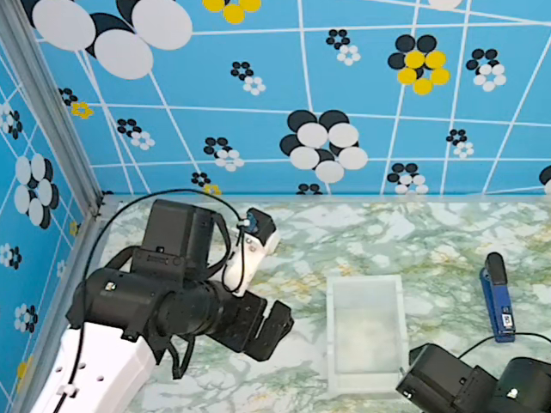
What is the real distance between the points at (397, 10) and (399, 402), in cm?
59.7
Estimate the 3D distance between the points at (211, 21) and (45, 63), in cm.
29.2
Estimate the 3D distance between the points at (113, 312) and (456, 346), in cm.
63.0
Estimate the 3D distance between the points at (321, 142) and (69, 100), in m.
0.443
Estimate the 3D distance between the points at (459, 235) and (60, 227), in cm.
73.7
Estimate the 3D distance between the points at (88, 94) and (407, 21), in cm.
55.6
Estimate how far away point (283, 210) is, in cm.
121.3
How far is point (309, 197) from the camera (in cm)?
126.8
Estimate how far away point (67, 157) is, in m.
1.173
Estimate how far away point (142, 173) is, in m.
1.230
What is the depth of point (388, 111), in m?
1.125
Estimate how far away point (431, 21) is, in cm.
99.1
